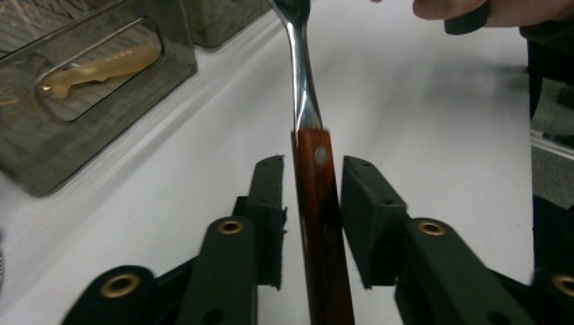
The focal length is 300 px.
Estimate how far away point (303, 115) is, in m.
0.111
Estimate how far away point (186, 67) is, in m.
0.236
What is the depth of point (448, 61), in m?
0.279
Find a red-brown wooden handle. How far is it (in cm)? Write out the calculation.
Pixel: (320, 211)
Endpoints: (302, 230), (340, 225)
Span in the image = √((340 - 302)² + (230 - 225)²) = 38 px
True span ≈ 1.2 cm
Depth = focal length × true span / span in the image = 300 × 1.2 / 38 = 9.5 cm
